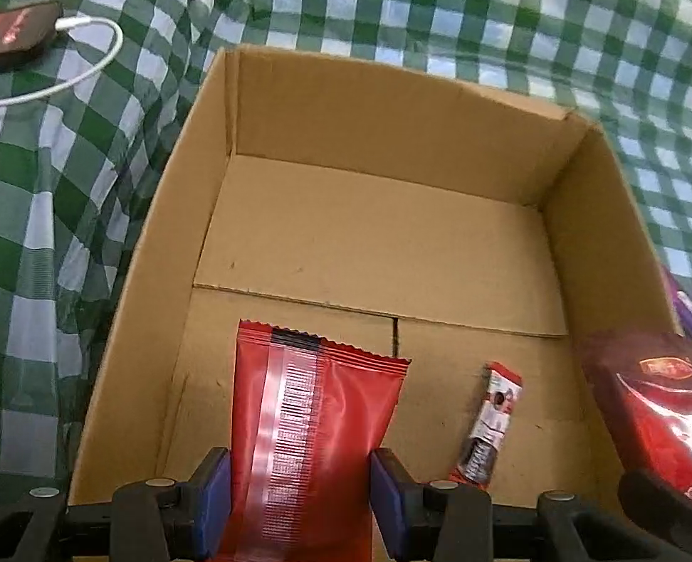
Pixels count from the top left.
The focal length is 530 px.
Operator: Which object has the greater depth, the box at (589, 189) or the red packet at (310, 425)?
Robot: the box
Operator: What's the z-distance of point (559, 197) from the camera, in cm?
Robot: 40.6 cm
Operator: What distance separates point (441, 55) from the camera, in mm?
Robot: 581 mm
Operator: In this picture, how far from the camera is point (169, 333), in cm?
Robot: 28.4 cm
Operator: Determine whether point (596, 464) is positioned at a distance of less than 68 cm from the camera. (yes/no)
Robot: yes
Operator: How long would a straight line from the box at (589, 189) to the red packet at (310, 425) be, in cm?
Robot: 30.9 cm
